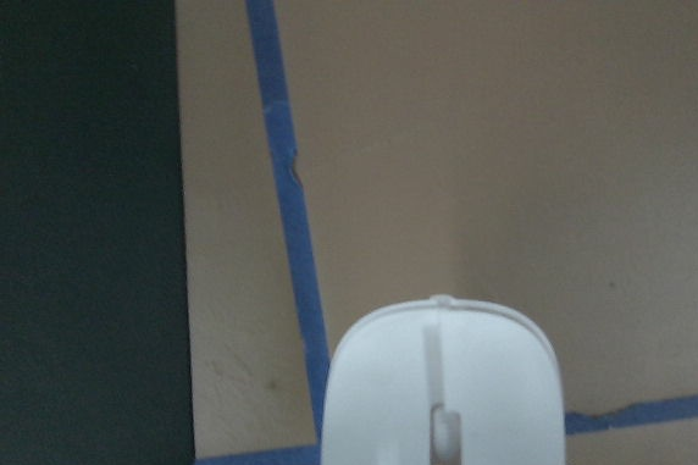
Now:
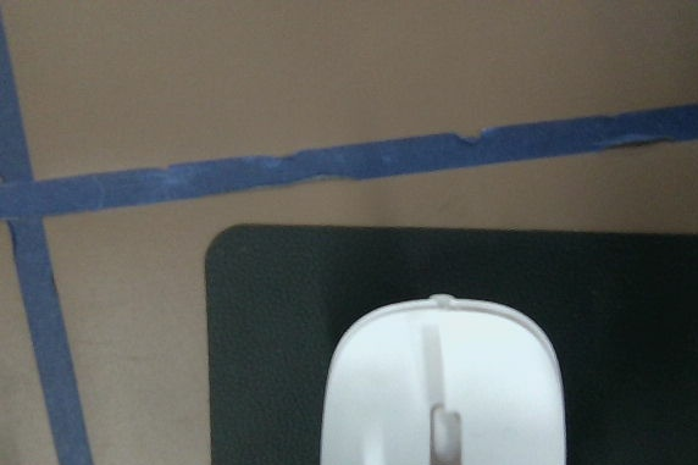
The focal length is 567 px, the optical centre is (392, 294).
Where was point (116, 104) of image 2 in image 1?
out of view
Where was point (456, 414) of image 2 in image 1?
moved
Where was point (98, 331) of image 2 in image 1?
out of view
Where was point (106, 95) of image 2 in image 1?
out of view
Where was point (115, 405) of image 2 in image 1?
out of view
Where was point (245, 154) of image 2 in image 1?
out of view
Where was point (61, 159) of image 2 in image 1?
out of view
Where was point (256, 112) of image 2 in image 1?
out of view
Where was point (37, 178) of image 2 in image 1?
out of view
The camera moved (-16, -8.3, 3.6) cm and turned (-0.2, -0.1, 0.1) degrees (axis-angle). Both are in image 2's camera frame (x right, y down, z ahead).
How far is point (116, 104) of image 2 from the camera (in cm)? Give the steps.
In image 1: out of view, so can't triangulate
Estimated depth ≈ 15.0 cm
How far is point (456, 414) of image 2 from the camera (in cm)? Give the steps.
In image 1: it moved, so can't triangulate
Estimated depth ≈ 12.9 cm
